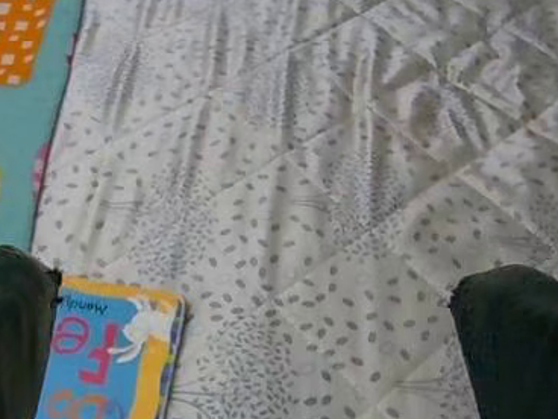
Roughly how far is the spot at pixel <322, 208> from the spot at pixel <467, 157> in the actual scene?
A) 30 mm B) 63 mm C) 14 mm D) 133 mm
D)
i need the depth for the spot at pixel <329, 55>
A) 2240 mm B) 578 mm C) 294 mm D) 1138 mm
B)
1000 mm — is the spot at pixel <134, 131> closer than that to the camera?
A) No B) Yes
B)
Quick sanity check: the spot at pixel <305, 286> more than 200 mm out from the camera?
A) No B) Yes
B)
